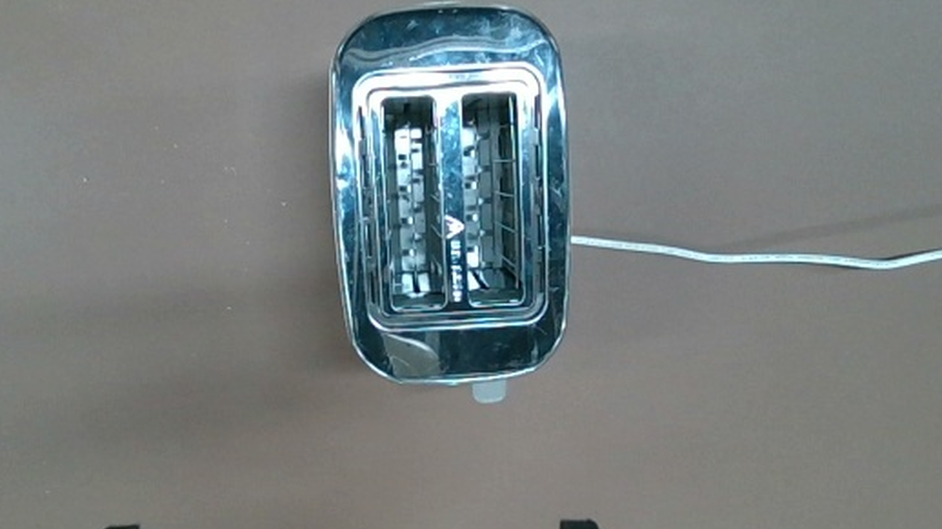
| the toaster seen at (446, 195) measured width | 155 millimetres |
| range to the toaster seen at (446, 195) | 460 millimetres |
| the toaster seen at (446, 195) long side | 245 millimetres |
